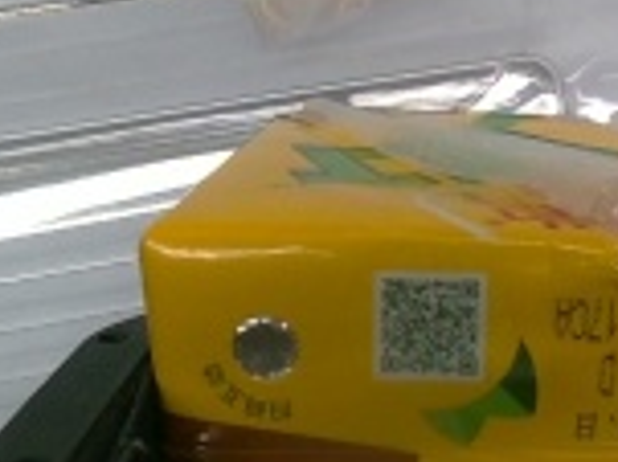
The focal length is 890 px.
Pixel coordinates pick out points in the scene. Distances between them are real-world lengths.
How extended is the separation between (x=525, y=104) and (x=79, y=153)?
0.328 feet

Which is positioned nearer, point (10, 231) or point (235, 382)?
point (235, 382)

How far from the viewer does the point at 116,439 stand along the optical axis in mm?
77

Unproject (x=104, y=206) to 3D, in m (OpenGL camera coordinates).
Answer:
(-0.043, 0.005, -0.196)

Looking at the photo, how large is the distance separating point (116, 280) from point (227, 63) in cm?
5.3

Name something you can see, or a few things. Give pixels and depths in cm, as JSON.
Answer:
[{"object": "glossy yellow drink carton", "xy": [484, 390], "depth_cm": 7.6}]

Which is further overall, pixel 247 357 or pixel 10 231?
pixel 10 231

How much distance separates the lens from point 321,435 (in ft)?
0.259

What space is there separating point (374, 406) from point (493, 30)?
0.145m

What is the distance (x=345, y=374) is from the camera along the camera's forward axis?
0.252 feet

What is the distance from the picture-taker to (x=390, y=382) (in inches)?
3.01

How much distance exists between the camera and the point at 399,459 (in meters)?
0.079

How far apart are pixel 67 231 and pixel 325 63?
67mm

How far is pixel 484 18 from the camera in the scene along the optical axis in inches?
8.03

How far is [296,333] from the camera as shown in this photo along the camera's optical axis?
7.6 cm

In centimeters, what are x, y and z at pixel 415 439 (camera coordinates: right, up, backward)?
(1.0, -1.9, -7.8)

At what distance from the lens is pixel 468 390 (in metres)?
0.076
